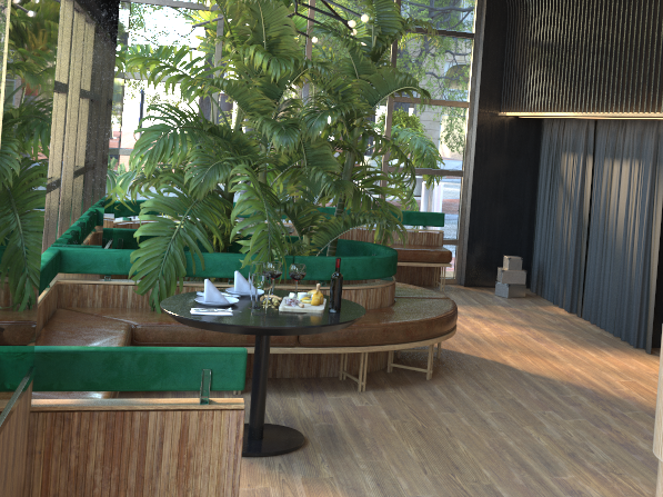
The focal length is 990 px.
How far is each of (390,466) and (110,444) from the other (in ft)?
5.82

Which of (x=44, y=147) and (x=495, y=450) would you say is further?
(x=495, y=450)

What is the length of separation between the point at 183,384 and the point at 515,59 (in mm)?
7660

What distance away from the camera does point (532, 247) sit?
1156 cm

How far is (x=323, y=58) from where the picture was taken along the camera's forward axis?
1117cm

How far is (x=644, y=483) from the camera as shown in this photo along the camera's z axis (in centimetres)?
520

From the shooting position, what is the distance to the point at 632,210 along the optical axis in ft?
28.5

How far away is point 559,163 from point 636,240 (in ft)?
7.22

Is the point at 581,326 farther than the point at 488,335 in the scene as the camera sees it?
Yes

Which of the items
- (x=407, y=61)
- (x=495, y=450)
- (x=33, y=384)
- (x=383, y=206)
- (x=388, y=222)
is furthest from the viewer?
(x=407, y=61)

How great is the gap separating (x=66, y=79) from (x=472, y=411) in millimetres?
3420

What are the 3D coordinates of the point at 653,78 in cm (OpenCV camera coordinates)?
(250, -132, 739)

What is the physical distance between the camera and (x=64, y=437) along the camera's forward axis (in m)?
4.05

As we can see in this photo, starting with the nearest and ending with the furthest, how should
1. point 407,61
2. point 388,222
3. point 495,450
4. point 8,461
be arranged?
point 8,461 < point 495,450 < point 388,222 < point 407,61

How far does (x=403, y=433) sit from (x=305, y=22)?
249 inches

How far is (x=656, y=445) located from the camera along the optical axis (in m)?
3.61

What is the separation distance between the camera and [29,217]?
3.58 m

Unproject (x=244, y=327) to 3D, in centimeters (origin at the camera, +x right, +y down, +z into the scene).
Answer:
(-41, 38, 509)

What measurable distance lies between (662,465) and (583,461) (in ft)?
6.34

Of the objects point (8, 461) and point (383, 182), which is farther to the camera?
point (383, 182)

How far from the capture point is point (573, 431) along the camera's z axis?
6.06 m

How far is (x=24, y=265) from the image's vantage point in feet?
11.7

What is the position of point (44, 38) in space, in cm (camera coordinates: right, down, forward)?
(-97, -73, 355)
